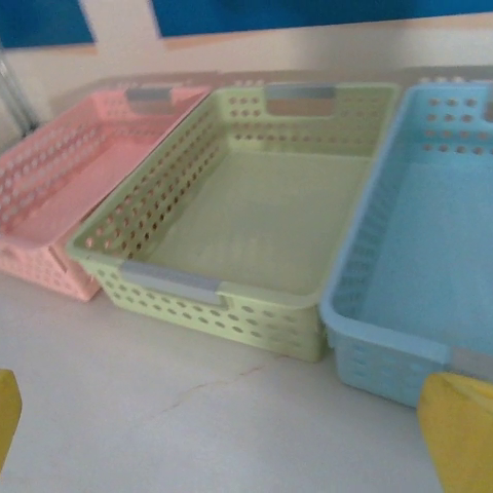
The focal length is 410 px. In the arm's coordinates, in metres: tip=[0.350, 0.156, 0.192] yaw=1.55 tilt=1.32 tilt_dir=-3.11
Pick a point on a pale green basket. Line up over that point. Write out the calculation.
Pale green basket: at (216, 240)
Where the gripper would land: below the image
Error right in the image ≈ -0.036 m
Error up in the image ≈ 0.258 m
Image right, in the arm's axes = (cos(yaw), sin(yaw)) = (cos(1.55), sin(1.55)) = (0.021, 1.000)
Image up, in the arm's axes = (-sin(yaw), cos(yaw)) = (-1.000, 0.021)
Move = error right * image right + error up * image up = -0.036 * (0.021, 1.000) + 0.258 * (-1.000, 0.021) = (-0.259, -0.031) m
Goal = tip + move = (0.350, 0.156) + (-0.259, -0.031) = (0.091, 0.125) m
Length of the move = sqrt((-0.259)^2 + (-0.031)^2) = 0.261 m
Lined up before moving (within 0.02 m)? 0.261 >= 0.02, so no
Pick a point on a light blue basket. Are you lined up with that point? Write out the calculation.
Light blue basket: at (434, 290)
Where the gripper would land: below the image
Error right in the image ≈ 0.134 m
Error up in the image ≈ 0.160 m
Image right, in the arm's axes = (cos(yaw), sin(yaw)) = (cos(1.55), sin(1.55)) = (0.021, 1.000)
Image up, in the arm's axes = (-sin(yaw), cos(yaw)) = (-1.000, 0.021)
Move = error right * image right + error up * image up = 0.134 * (0.021, 1.000) + 0.160 * (-1.000, 0.021) = (-0.157, 0.137) m
Goal = tip + move = (0.350, 0.156) + (-0.157, 0.137) = (0.193, 0.293) m
Length of the move = sqrt((-0.157)^2 + 0.137^2) = 0.208 m
Lined up (within 0.02 m)? 0.208 >= 0.02, so no
